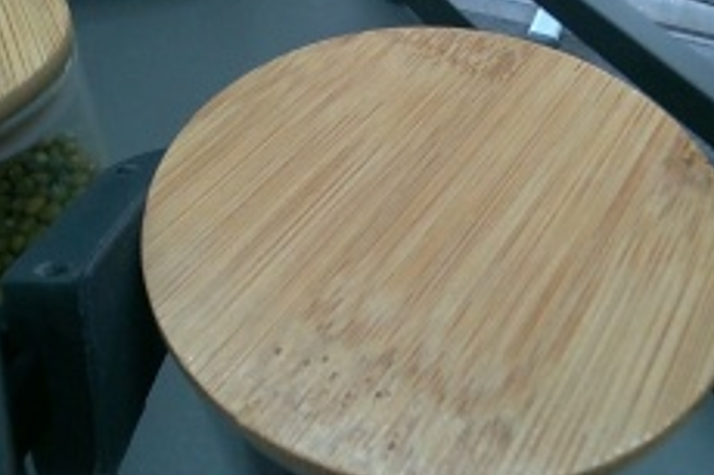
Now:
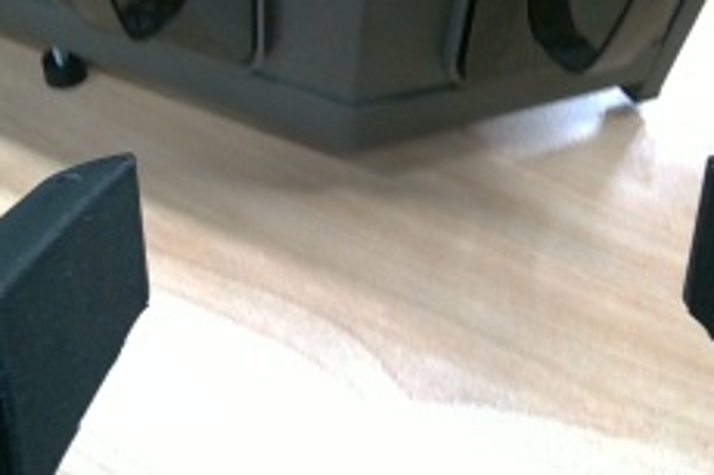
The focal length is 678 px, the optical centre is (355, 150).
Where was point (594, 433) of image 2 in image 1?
out of view
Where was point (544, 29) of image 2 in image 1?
out of view
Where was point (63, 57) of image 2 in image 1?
out of view
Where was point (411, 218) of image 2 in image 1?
out of view
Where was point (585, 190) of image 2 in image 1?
out of view
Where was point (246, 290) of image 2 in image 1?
out of view
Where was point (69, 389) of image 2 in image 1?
on the gripper
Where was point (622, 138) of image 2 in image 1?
out of view
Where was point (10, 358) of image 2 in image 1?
on the gripper
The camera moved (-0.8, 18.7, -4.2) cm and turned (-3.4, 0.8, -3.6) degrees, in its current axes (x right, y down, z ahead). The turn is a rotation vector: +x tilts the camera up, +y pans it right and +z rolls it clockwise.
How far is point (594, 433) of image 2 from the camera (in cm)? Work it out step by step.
Same point in image 1: out of view, so can't triangulate
Depth: about 18.9 cm
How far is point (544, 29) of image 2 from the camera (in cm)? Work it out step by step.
Same point in image 1: out of view, so can't triangulate
Depth: about 20.7 cm
